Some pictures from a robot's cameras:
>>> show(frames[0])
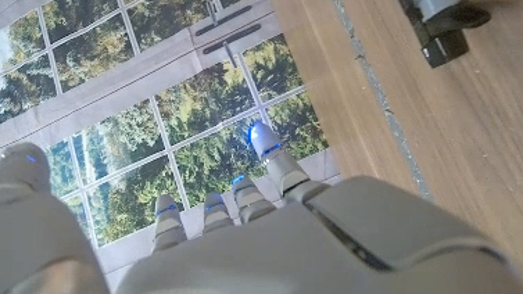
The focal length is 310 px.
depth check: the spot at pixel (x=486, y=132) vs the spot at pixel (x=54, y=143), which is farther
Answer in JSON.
{"value": "spot at pixel (x=54, y=143)"}
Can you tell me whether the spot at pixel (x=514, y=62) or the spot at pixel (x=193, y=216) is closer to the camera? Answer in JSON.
{"value": "spot at pixel (x=514, y=62)"}
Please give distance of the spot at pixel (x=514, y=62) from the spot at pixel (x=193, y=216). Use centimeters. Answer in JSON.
{"value_cm": 49.1}
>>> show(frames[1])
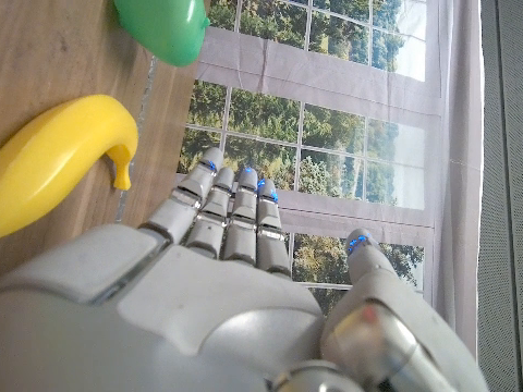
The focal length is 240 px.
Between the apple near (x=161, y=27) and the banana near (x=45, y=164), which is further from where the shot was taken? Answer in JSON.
{"value": "apple"}
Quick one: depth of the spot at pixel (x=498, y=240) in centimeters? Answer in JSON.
{"value_cm": 118.4}
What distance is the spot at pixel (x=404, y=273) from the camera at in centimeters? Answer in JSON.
{"value_cm": 64.9}
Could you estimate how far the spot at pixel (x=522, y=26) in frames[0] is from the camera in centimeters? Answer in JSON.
{"value_cm": 17.7}
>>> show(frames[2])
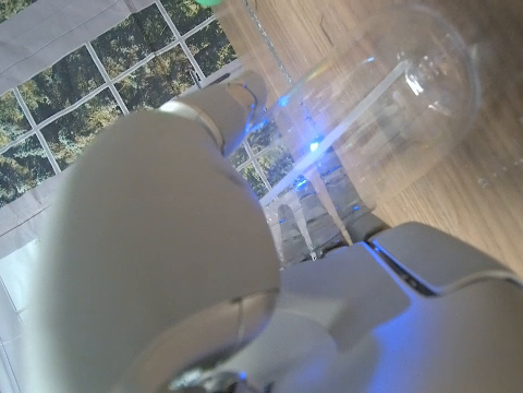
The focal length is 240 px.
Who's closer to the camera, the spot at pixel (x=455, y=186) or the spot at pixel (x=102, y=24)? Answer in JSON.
{"value": "spot at pixel (x=455, y=186)"}
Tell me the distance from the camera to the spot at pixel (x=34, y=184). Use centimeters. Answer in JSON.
{"value_cm": 63.7}
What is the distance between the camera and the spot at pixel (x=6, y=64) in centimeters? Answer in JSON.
{"value_cm": 68.8}
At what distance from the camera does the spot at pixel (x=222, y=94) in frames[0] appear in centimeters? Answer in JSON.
{"value_cm": 62.1}
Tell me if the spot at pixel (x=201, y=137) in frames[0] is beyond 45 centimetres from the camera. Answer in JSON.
{"value": true}
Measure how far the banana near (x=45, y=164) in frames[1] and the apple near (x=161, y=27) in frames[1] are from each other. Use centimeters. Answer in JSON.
{"value_cm": 15.0}
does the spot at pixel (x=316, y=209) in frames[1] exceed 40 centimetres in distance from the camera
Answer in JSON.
{"value": true}
